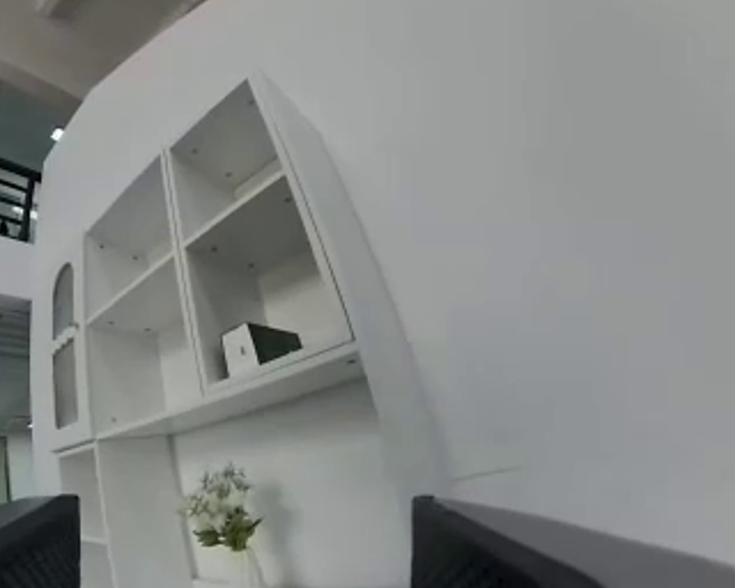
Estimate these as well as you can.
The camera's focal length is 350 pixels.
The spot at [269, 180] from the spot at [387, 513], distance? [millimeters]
Roughly 645 mm

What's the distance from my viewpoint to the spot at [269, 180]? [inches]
Roughly 22.5 in

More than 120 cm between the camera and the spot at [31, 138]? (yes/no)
Yes

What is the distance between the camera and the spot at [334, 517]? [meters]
Roughly 0.637 m

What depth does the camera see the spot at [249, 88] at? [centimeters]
Roughly 68.7 cm

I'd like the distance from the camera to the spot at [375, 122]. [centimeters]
Roughly 81.3 cm

